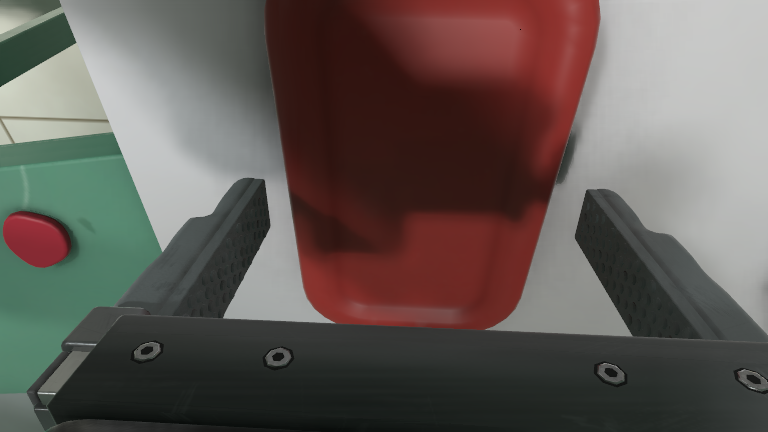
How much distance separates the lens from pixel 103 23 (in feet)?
0.529

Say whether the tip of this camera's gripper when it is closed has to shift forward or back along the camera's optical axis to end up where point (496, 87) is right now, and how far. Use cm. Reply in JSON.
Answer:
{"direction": "back", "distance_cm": 1.9}

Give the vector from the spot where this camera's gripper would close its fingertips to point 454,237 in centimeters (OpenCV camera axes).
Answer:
(1.5, 1.1, 2.2)

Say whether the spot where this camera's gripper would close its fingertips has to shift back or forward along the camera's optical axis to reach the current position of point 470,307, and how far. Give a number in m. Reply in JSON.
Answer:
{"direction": "forward", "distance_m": 0.048}

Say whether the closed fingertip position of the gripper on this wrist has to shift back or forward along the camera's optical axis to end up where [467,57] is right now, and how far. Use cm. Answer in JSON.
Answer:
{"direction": "back", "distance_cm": 2.4}

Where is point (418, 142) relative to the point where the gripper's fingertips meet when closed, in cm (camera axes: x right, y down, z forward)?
(-0.2, -2.3, -0.5)

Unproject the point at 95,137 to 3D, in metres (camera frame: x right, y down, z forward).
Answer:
(-0.148, -0.040, 0.234)

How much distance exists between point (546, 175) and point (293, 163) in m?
0.089

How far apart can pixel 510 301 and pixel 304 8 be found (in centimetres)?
14.4

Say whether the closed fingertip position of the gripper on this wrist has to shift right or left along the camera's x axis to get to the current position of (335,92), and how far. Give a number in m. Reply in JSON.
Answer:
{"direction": "left", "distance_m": 0.029}

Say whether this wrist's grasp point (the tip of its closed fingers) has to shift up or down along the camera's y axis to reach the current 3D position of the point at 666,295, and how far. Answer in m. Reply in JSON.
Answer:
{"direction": "down", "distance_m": 0.021}

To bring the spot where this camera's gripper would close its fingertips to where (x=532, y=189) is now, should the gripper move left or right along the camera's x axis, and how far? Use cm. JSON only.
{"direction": "right", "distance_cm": 4.0}

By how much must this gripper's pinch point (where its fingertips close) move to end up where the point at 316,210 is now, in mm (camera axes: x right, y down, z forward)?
(-39, 1, 12)

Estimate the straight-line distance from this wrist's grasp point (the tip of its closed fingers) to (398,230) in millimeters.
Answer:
24

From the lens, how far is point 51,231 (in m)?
0.238

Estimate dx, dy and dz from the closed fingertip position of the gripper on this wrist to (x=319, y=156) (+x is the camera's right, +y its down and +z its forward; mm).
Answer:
(-36, -18, -2)

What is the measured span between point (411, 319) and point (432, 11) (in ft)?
0.444

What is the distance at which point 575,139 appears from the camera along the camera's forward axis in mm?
179

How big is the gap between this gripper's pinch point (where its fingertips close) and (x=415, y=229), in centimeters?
2.2

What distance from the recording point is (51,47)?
60.7 cm
